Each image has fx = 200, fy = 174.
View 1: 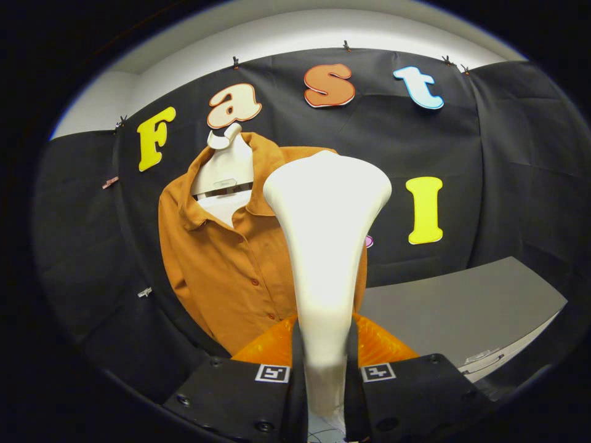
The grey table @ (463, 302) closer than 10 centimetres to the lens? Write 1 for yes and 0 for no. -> 0
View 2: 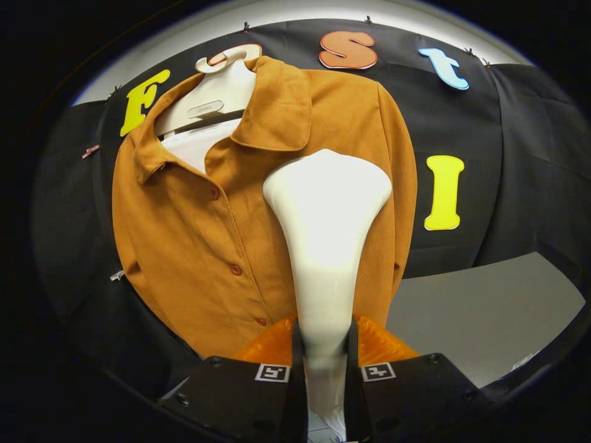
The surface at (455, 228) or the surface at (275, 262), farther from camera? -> The surface at (455, 228).
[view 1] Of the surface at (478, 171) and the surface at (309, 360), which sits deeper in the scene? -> The surface at (478, 171).
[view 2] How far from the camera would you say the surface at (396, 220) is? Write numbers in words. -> Eighteen centimetres.
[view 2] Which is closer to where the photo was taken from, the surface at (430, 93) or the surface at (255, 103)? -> The surface at (255, 103).
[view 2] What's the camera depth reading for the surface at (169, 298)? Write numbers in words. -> Twenty-four centimetres.
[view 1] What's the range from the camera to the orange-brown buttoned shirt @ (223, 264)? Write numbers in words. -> Thirty-six centimetres.
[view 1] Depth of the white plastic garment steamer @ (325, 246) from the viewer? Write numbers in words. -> Twelve centimetres.
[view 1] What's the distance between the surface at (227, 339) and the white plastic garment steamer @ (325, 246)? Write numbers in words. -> Forty-six centimetres.
